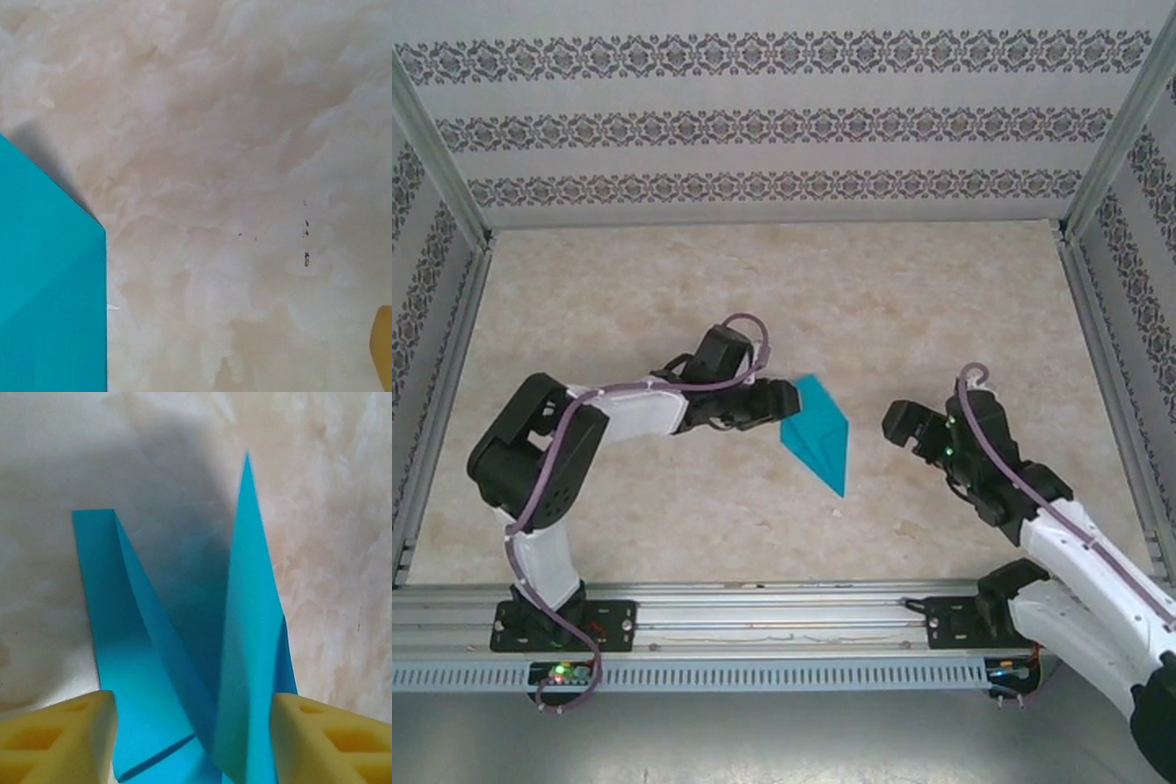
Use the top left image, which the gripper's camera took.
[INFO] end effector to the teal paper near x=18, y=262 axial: 12.0 centimetres
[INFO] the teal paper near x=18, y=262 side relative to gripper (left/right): left
